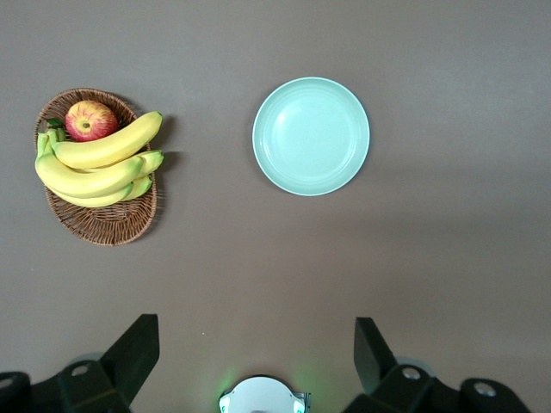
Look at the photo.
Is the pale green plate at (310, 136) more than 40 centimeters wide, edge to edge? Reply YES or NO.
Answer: NO
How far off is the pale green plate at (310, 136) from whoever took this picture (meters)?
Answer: 0.588 meters
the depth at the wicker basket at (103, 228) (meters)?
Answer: 0.633 meters
